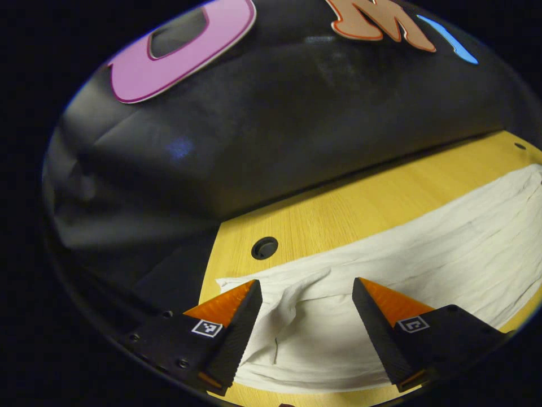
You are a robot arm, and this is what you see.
depth reading for the spot at (294, 128): 266 mm
closer to viewer the spot at (228, 274) vs the spot at (430, 243): the spot at (430, 243)
more distant: the yellow wooden table located at (339, 209) or the spot at (312, 290): the yellow wooden table located at (339, 209)
the spot at (337, 219) depth (from camera): 288 mm
the spot at (322, 309) distance from viewpoint: 173 mm
the spot at (188, 220) range from camera: 395 mm
